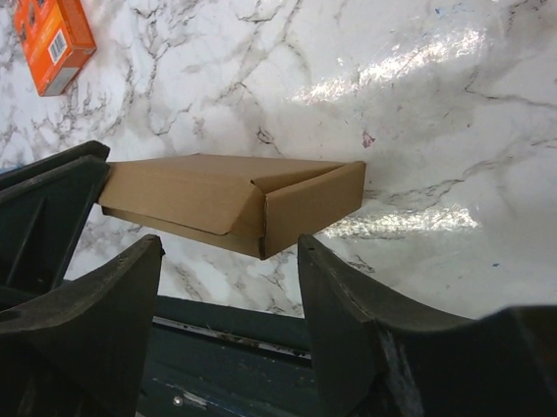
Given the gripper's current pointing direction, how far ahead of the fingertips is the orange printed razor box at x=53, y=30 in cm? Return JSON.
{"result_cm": 26.0}
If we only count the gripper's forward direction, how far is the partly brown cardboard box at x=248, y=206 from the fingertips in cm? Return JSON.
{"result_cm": 0.6}
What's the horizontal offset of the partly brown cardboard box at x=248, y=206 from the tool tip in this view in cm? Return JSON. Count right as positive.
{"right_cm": 0.7}
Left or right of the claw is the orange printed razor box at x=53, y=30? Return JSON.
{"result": "left"}
